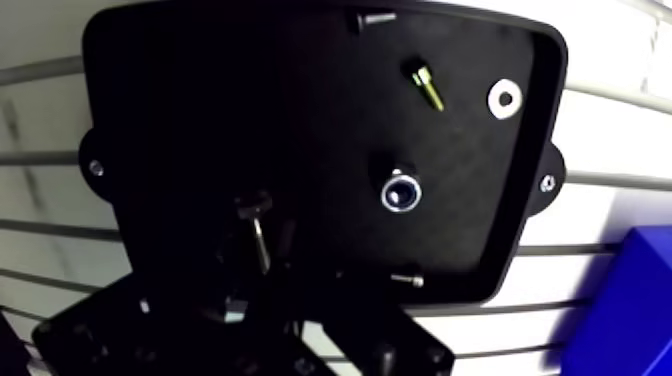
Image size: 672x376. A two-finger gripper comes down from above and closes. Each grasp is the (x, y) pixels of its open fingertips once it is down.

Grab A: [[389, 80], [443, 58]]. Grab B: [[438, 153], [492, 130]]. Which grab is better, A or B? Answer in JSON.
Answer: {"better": "A", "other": "misses"}

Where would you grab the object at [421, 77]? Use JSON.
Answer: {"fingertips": [[387, 91], [456, 70]]}

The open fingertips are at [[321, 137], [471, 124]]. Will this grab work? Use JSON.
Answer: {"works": false, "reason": "misses"}

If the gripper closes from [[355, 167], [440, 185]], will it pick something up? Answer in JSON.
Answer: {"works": true}

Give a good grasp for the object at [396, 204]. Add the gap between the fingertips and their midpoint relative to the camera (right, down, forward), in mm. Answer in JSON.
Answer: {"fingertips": [[355, 195], [442, 166]], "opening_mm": 41, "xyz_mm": [30, -8, 170]}

